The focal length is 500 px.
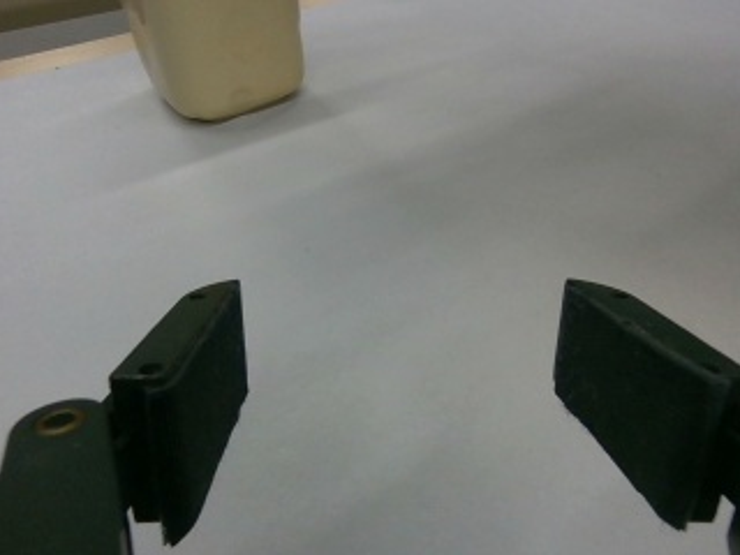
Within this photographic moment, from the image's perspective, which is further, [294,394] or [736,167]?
[736,167]

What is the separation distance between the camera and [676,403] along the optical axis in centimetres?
7.3

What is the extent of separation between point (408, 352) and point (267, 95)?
0.191 m

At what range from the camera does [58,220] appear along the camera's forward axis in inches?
9.23

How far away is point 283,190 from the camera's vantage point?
25.0 centimetres

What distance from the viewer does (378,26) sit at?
1.301ft

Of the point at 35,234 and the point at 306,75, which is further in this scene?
the point at 306,75

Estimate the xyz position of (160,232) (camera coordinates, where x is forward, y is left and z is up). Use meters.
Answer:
(0.229, 0.097, 0.021)

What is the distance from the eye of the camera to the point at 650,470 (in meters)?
0.078

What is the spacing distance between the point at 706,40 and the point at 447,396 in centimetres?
37.5

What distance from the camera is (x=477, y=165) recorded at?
10.44 inches

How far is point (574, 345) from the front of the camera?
0.095m

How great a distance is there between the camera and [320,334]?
7.44 inches

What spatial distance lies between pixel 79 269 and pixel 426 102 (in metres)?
0.215

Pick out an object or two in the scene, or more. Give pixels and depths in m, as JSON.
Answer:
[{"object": "cup", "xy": [218, 58], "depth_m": 0.264}]

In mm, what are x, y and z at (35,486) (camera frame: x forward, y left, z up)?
(53, 36, -23)

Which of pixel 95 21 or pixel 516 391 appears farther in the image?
pixel 95 21
